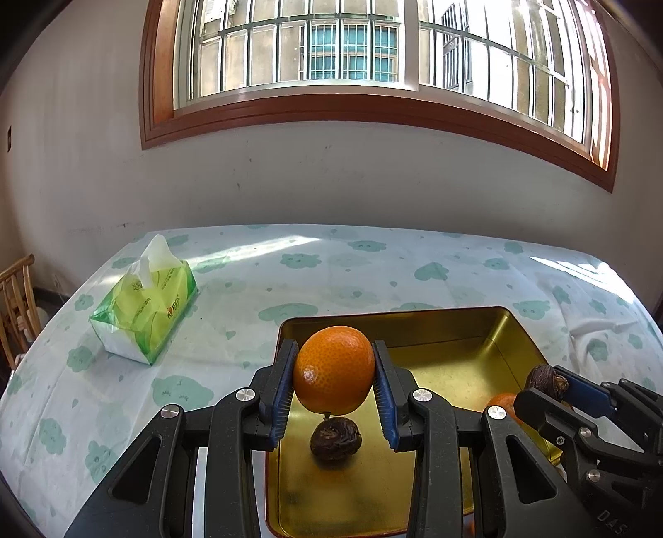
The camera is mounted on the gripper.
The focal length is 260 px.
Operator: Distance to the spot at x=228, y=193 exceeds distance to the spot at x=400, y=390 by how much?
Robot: 0.521 m.
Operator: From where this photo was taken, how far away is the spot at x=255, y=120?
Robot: 0.493 m.
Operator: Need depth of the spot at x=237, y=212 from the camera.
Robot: 0.631 m.
